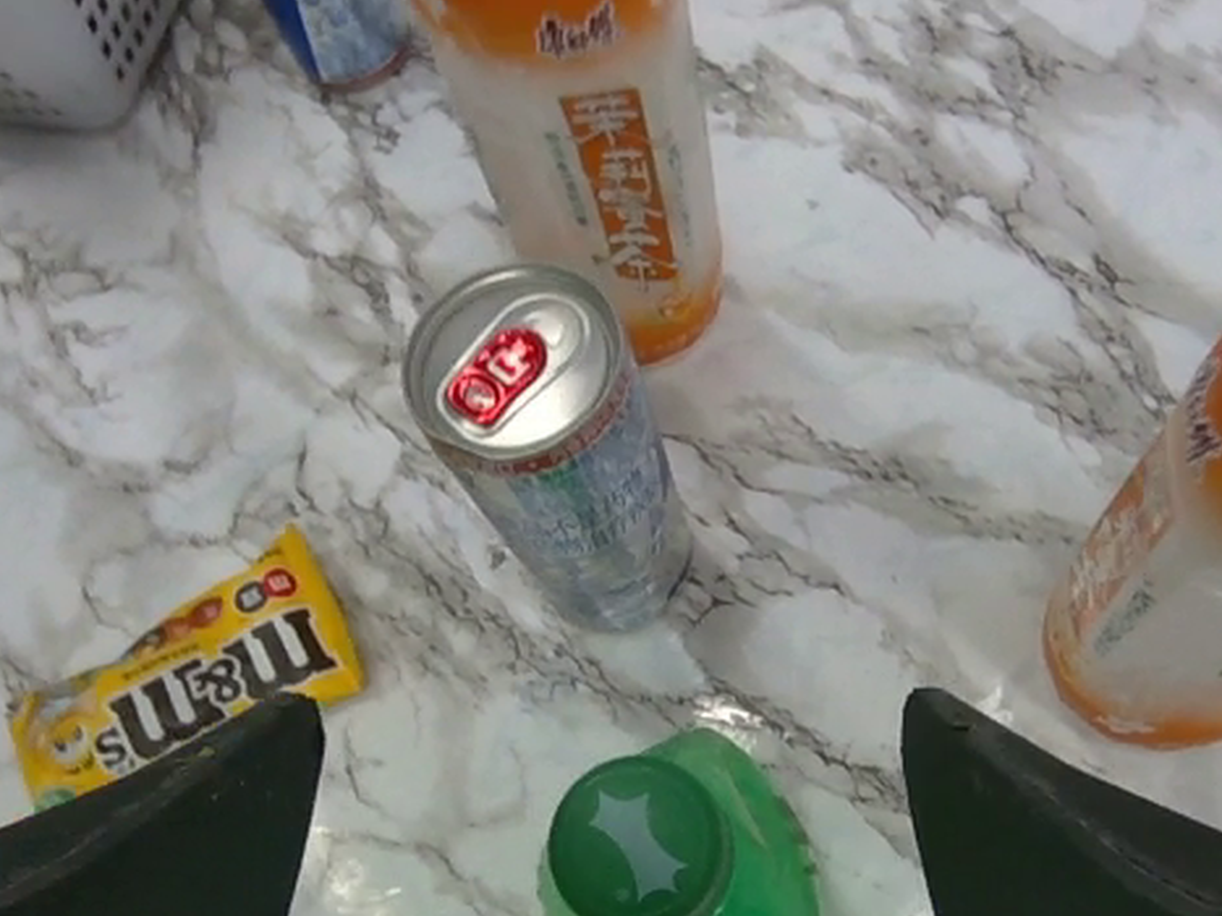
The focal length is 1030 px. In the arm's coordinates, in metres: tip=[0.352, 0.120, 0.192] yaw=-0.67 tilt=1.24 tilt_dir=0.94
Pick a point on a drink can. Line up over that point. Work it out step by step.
Drink can: at (527, 399)
Going straight down, the gripper lands at: (625, 742)
Gap right in the picture ≈ -0.027 m
Gap up in the picture ≈ 0.084 m
Picture right, in the arm's axes = (cos(yaw), sin(yaw)) = (cos(-0.67), sin(-0.67)) = (0.784, -0.621)
Picture up, in the arm's axes = (-sin(yaw), cos(yaw)) = (0.621, 0.784)
Move = gap right × picture right + gap up × picture up = -0.027 × (0.784, -0.621) + 0.084 × (0.621, 0.784) = (0.031, 0.083) m
New position = tip + move = (0.352, 0.120) + (0.031, 0.083) = (0.383, 0.203) m
Length of the move = √(0.031² + 0.083²) = 0.089 m
Lined up already (within 0.02 m)? 0.089 ≥ 0.02, so no
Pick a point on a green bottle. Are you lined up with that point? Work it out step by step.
Green bottle: at (679, 875)
Going straight down, the gripper lands at: (625, 742)
Gap right in the picture ≈ 0.008 m
Gap up in the picture ≈ -0.021 m
Picture right, in the arm's axes = (cos(yaw), sin(yaw)) = (cos(-0.67), sin(-0.67)) = (0.784, -0.621)
Picture up, in the arm's axes = (-sin(yaw), cos(yaw)) = (0.621, 0.784)
Move = gap right × picture right + gap up × picture up = 0.008 × (0.784, -0.621) + (-0.021) × (0.621, 0.784) = (-0.007, -0.021) m
New position = tip + move = (0.352, 0.120) + (-0.007, -0.021) = (0.345, 0.099) m
Length of the move = √((-0.007)² + (-0.021)²) = 0.022 m
Lined up (within 0.02 m)? 0.022 ≥ 0.02, so no
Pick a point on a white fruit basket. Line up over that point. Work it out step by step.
White fruit basket: at (40, 37)
Going straight down, the gripper lands at: (625, 742)
Gap right in the picture ≈ -0.242 m
Gap up in the picture ≈ 0.304 m
Picture right, in the arm's axes = (cos(yaw), sin(yaw)) = (cos(-0.67), sin(-0.67)) = (0.784, -0.621)
Picture up, in the arm's axes = (-sin(yaw), cos(yaw)) = (0.621, 0.784)
Move = gap right × picture right + gap up × picture up = -0.242 × (0.784, -0.621) + 0.304 × (0.621, 0.784) = (-0.001, 0.389) m
New position = tip + move = (0.352, 0.120) + (-0.001, 0.389) = (0.351, 0.509) m
Length of the move = √((-0.001)² + 0.389²) = 0.389 m
Lined up already (within 0.02 m)? 0.389 ≥ 0.02, so no
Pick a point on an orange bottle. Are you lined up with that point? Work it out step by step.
Orange bottle: at (563, 45)
Going straight down, the gripper lands at: (625, 742)
Gap right in the picture ≈ -0.015 m
Gap up in the picture ≈ 0.163 m
Picture right, in the arm's axes = (cos(yaw), sin(yaw)) = (cos(-0.67), sin(-0.67)) = (0.784, -0.621)
Picture up, in the arm's axes = (-sin(yaw), cos(yaw)) = (0.621, 0.784)
Move = gap right × picture right + gap up × picture up = -0.015 × (0.784, -0.621) + 0.163 × (0.621, 0.784) = (0.089, 0.137) m
New position = tip + move = (0.352, 0.120) + (0.089, 0.137) = (0.441, 0.257) m
Length of the move = √(0.089² + 0.137²) = 0.163 m
Lined up (within 0.02 m)? 0.163 ≥ 0.02, so no
